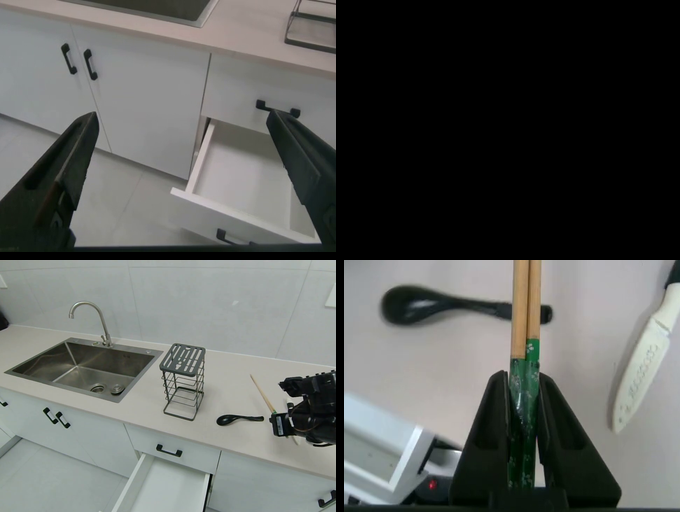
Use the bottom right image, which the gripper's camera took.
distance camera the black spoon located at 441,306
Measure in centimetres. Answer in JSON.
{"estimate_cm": 22.1}

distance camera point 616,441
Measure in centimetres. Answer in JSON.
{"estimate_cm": 23.6}

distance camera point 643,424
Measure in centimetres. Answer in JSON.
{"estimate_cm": 24.1}

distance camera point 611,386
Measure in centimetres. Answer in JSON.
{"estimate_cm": 24.3}

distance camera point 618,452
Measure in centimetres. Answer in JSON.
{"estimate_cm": 23.4}

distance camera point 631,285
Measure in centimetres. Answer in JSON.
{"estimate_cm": 25.8}

